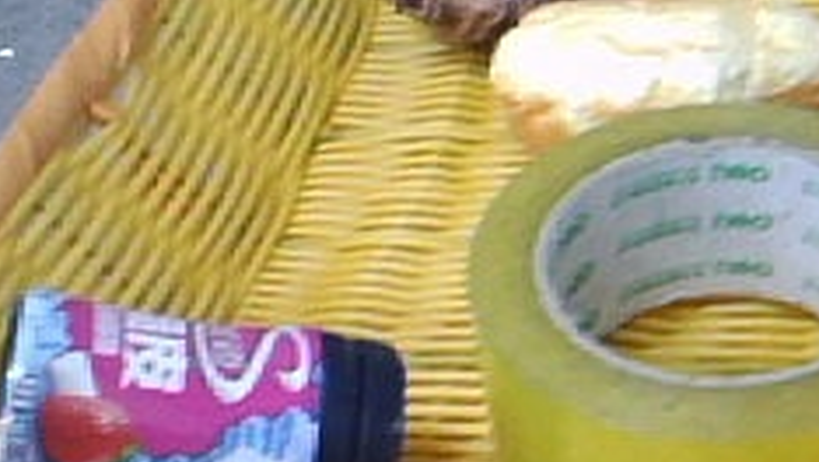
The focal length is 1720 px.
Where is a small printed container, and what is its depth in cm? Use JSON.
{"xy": [236, 425], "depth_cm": 34.3}
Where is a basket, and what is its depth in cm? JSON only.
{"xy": [250, 145], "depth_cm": 47.7}
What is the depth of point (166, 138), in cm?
45.7
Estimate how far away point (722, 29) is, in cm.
45.0
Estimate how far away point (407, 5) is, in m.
0.51
